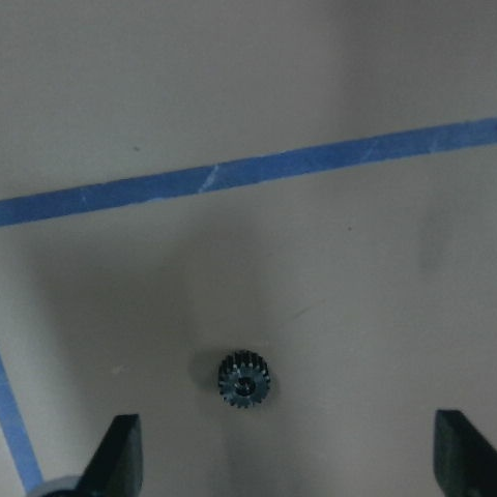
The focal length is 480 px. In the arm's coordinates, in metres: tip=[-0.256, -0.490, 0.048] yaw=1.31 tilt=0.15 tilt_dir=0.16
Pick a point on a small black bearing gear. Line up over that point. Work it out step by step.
Small black bearing gear: pixel (242, 370)
Where the gripper would land: (270, 358)
Offset right in the image ≈ -0.012 m
Offset up in the image ≈ 0.000 m
Image right, in the arm's axes = (cos(yaw), sin(yaw)) = (cos(1.31), sin(1.31)) = (0.258, 0.966)
Image up, in the arm's axes = (-sin(yaw), cos(yaw)) = (-0.966, 0.258)
Move = offset right × image right + offset up × image up = -0.012 × (0.258, 0.966) + 0.000 × (-0.966, 0.258) = (-0.003, -0.012) m
Target = tip + move = (-0.256, -0.490) + (-0.003, -0.012) = (-0.259, -0.502) m
Length of the move = √((-0.003)² + (-0.012)²) = 0.012 m
Lined up before moving (within 0.02 m)? 0.012 < 0.02, so yes
